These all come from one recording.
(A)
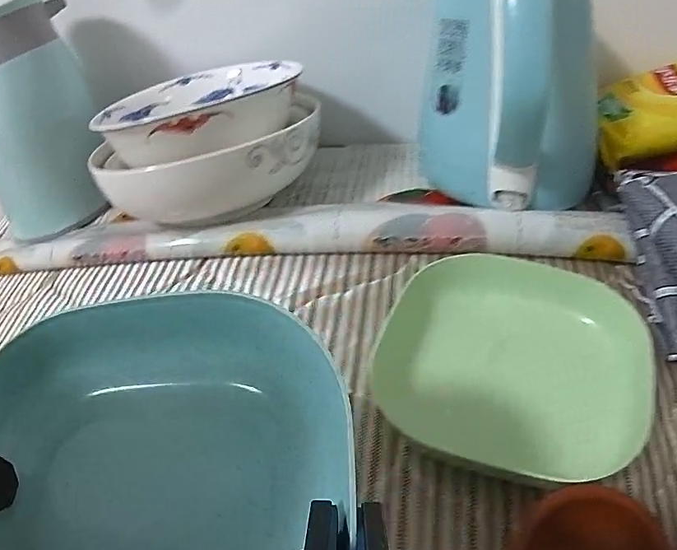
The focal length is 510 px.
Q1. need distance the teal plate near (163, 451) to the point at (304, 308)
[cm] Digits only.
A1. 17.9

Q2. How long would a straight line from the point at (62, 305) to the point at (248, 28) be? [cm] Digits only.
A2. 30.5

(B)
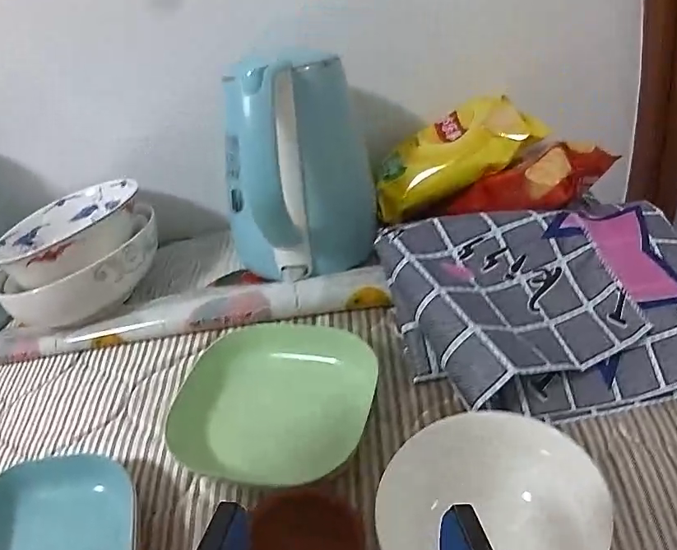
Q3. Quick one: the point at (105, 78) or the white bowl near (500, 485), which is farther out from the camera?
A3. point at (105, 78)

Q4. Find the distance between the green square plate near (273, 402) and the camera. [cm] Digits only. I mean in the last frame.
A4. 37.0

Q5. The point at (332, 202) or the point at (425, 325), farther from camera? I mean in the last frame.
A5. point at (332, 202)

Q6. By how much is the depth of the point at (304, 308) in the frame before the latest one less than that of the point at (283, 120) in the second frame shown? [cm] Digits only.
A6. 5.2

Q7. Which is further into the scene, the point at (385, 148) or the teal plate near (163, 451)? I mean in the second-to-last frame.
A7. point at (385, 148)

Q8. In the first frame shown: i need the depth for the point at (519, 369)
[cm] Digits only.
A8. 26.6

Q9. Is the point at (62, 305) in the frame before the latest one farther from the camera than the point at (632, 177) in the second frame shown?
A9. no

